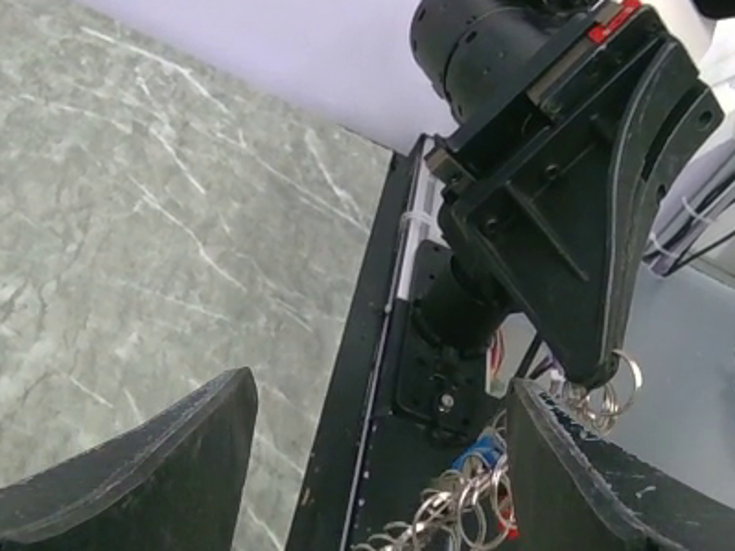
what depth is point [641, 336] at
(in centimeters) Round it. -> About 69 cm from the camera.
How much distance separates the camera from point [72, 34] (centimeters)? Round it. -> Depth: 67 cm.
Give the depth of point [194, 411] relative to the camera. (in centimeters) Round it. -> That's 12 cm.
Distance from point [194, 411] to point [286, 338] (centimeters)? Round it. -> Roughly 39 cm.
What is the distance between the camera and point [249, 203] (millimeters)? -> About 599 mm.
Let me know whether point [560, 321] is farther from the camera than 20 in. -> no
